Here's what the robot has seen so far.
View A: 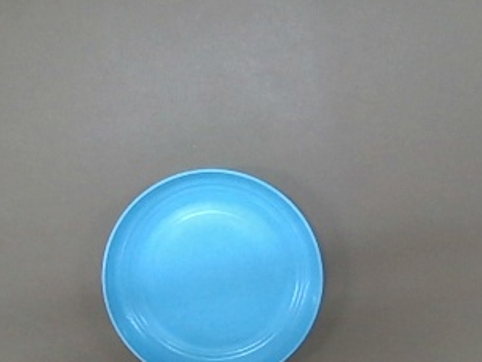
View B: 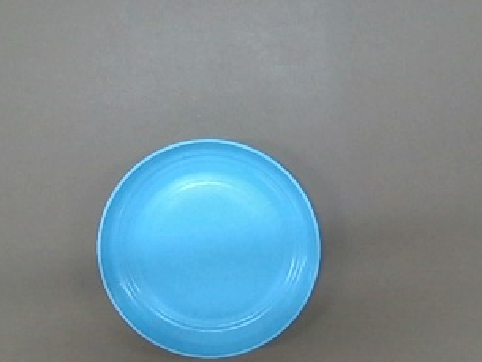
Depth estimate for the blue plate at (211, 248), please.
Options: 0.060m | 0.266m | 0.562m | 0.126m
0.562m

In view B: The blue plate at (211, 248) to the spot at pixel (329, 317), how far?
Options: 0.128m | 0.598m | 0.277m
0.128m

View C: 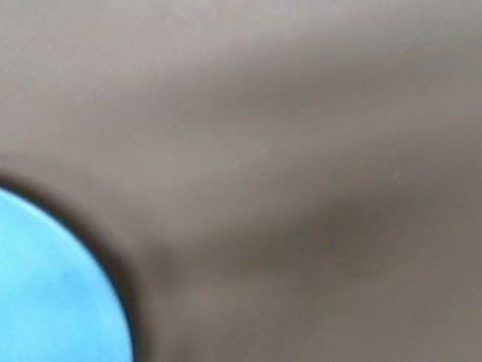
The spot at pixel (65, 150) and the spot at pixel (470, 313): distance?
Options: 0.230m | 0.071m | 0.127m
0.230m

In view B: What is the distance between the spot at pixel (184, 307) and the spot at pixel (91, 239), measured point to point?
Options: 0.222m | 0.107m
0.107m

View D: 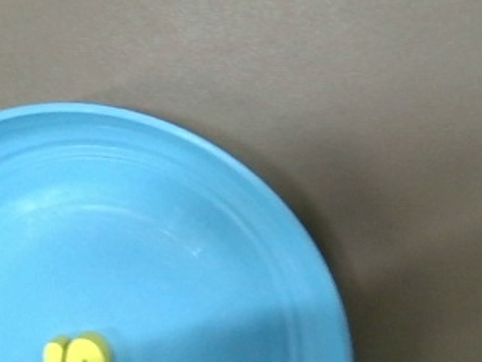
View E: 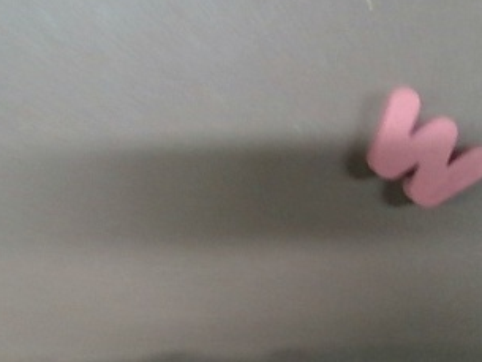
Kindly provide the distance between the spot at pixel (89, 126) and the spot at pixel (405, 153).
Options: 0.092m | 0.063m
0.092m

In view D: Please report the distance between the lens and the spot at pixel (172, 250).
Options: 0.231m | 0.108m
0.231m

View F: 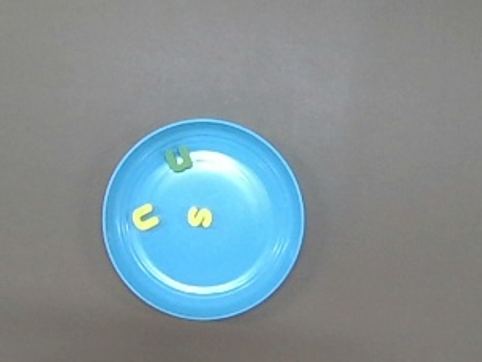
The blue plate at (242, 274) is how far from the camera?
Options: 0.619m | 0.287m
0.619m

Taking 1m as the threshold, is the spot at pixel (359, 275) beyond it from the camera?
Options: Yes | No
No

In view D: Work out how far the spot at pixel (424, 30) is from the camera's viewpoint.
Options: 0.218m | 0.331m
0.218m

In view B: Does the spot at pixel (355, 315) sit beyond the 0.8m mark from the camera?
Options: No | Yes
No

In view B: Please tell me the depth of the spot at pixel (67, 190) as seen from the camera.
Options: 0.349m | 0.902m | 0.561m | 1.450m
0.561m

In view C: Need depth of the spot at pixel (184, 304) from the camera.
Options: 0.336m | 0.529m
0.336m

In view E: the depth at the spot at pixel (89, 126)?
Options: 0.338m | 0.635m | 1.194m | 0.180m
0.180m

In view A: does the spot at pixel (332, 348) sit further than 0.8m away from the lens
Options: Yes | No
No

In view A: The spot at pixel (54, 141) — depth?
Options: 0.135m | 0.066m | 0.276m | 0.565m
0.565m

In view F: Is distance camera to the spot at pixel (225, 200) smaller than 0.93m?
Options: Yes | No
Yes

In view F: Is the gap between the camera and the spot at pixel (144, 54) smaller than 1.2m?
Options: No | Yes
Yes

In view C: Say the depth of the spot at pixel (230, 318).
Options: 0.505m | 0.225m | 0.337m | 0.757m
0.337m

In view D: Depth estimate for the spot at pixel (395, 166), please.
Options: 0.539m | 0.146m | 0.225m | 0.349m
0.225m

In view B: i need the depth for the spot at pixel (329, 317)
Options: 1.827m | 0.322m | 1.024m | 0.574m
0.574m

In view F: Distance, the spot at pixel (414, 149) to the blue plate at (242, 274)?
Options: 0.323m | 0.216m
0.216m

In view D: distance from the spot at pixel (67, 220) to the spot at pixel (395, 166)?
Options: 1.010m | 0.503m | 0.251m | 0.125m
0.125m

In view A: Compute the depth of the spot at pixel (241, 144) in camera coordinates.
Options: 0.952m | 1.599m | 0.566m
0.566m

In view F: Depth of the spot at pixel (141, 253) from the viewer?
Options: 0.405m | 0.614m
0.614m

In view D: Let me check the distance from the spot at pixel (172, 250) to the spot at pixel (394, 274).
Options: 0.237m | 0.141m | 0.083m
0.083m

